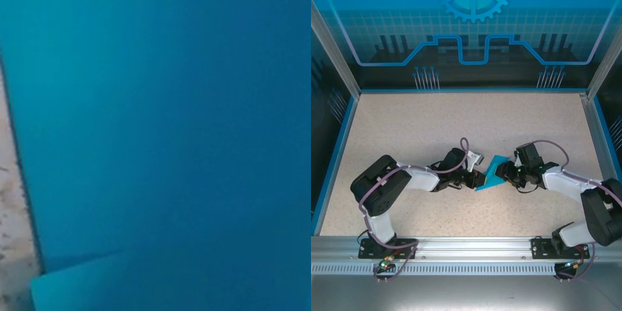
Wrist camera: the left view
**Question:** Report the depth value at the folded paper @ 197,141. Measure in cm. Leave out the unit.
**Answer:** 12.6

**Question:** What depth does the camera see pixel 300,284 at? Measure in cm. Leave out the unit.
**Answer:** 11.3

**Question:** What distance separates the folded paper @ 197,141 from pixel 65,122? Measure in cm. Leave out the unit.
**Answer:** 2.6

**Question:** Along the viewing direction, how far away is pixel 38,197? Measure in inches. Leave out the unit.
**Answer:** 4.5

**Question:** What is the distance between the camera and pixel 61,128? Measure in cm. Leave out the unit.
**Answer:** 12.1

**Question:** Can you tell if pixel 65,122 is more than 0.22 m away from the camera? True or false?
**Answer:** false

